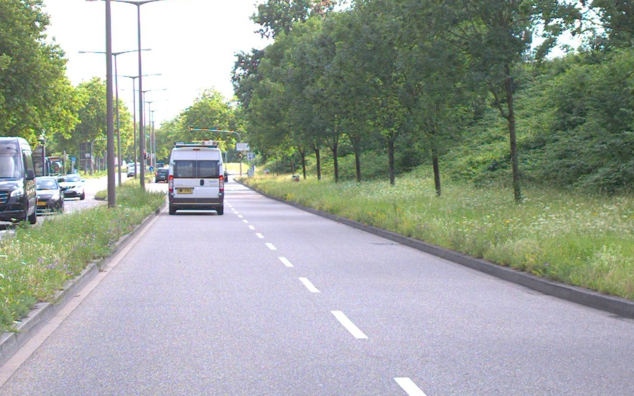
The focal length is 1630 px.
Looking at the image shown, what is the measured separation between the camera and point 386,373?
41.7 feet

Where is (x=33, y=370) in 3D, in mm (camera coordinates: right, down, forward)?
(-2209, 1339, 12671)

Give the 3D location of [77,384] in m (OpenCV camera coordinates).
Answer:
(-1.74, 1.35, 11.79)

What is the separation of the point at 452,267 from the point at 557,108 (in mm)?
49808

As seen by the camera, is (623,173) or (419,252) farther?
(623,173)

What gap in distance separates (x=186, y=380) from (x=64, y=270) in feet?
27.8

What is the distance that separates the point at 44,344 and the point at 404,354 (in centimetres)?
325

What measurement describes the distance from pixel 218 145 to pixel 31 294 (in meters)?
44.1

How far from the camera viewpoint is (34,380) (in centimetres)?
1204

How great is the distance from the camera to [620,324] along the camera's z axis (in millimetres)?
17253

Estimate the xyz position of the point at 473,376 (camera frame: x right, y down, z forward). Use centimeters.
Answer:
(121, 138, 1266)

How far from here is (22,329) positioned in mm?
13407

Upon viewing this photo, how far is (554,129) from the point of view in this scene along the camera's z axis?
212ft

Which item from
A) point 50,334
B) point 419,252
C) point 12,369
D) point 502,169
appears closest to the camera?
point 12,369

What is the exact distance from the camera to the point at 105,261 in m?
24.1

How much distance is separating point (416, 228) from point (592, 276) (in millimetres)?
16993

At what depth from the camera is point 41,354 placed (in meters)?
13.7

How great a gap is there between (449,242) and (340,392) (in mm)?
20729

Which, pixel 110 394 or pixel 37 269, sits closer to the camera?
pixel 110 394

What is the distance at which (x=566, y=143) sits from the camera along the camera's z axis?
59729 mm

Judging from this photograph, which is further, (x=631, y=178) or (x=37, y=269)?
(x=631, y=178)

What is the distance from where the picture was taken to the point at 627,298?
18803 millimetres

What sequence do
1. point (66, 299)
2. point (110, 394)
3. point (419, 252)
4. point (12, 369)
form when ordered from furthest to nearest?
1. point (419, 252)
2. point (66, 299)
3. point (12, 369)
4. point (110, 394)
